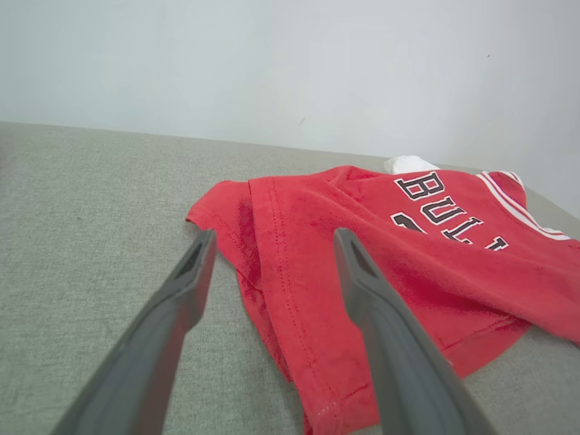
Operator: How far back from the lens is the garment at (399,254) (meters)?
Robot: Looks like 0.196 meters.
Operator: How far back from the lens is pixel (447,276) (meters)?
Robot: Looks like 0.198 meters.
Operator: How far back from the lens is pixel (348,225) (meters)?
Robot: Looks like 0.193 meters.
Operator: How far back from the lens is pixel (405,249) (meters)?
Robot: Looks like 0.198 meters.
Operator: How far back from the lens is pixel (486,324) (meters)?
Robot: Looks like 0.194 meters.
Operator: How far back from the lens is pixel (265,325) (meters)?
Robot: Looks like 0.161 meters.
